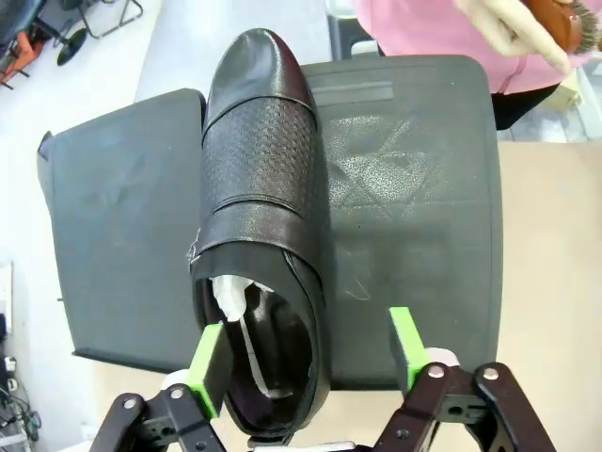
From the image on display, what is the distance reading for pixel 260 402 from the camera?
20.5cm

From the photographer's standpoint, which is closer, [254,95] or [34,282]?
[254,95]

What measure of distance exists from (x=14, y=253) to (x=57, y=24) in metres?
1.83

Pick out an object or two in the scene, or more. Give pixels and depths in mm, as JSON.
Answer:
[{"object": "matte-black stand", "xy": [414, 188], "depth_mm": 234}, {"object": "glossy black shoe", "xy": [261, 217], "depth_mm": 169}]

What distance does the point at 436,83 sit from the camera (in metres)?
0.22

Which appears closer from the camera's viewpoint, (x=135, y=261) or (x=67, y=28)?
(x=135, y=261)

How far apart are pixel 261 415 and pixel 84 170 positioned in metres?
0.28

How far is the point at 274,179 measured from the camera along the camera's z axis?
180 millimetres

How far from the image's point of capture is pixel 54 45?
2.09 m

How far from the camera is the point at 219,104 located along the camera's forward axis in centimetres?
21.7

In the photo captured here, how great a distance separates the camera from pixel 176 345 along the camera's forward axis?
288 millimetres

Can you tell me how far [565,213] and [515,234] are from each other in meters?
0.07

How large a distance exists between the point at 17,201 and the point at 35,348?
1.04 metres

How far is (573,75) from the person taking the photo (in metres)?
0.89

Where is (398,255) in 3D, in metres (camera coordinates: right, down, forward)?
(0.069, 0.018, 0.241)

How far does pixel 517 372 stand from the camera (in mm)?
272

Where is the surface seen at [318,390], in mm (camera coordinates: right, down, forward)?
(9, 88, 176)

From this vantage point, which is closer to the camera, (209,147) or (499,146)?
(209,147)
